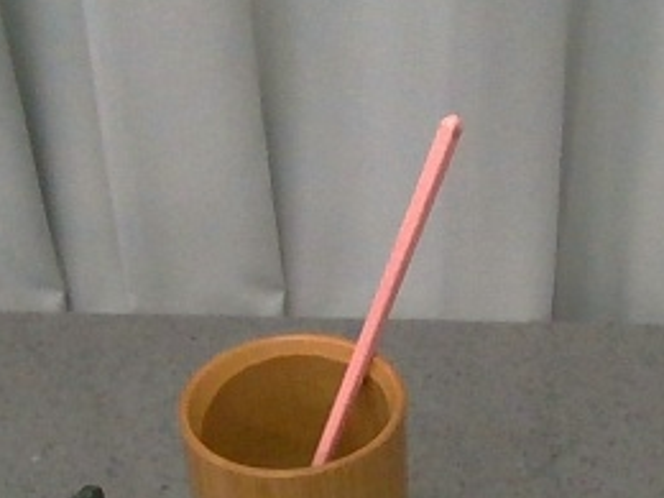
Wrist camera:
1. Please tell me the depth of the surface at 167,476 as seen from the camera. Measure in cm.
52.7 cm.
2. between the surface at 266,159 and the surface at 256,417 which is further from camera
The surface at 266,159.
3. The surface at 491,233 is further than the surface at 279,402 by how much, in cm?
20.6 cm.
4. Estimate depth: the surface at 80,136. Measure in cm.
62.7 cm.
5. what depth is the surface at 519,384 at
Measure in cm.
57.7 cm.
